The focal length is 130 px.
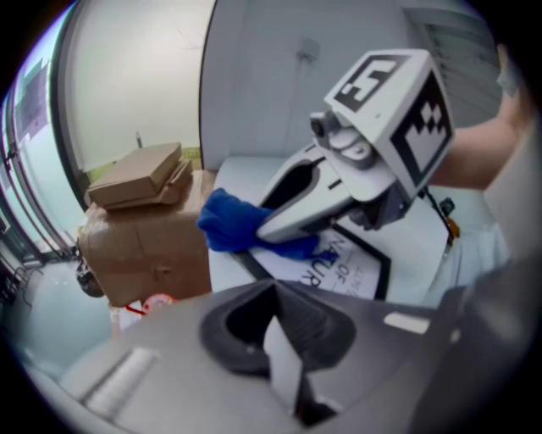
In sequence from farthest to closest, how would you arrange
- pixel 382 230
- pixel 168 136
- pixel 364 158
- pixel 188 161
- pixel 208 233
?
1. pixel 168 136
2. pixel 188 161
3. pixel 382 230
4. pixel 208 233
5. pixel 364 158

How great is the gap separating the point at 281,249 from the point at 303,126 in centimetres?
55.5

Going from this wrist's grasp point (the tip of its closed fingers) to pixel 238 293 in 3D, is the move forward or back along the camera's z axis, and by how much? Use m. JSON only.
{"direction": "back", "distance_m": 0.032}

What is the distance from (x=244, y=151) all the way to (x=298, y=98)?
310mm

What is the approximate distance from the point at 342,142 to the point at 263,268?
131 mm

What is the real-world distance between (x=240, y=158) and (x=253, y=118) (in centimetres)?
16.4

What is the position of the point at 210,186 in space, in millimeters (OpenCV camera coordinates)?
(-180, -87, 352)

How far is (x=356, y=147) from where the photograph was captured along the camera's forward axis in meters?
0.069

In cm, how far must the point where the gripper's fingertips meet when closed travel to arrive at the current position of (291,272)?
2.4

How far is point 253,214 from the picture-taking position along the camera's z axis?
5.21 inches

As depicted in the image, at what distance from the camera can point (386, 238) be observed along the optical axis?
0.195m

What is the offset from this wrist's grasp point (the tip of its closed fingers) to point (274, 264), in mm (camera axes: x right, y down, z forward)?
(-4, -1, 24)

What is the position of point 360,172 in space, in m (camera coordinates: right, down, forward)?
(0.058, -0.029, 0.072)

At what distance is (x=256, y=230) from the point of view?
0.445 feet

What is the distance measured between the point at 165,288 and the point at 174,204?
9.31 inches

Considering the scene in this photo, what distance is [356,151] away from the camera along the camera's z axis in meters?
0.068

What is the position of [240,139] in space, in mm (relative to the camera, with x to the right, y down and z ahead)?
(-119, -293, 438)

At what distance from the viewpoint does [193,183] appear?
1.168 ft

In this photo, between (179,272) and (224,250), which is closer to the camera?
(224,250)

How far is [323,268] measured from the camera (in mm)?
136

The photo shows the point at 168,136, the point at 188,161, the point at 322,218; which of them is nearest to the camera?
the point at 322,218

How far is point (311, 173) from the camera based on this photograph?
0.128 meters

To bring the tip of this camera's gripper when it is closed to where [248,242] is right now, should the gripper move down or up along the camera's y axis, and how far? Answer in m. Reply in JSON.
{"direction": "up", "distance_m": 0.024}

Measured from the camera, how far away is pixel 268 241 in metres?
0.137

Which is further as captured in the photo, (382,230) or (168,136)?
(168,136)

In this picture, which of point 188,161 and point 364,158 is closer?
point 364,158

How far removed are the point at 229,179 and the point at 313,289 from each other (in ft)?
0.963
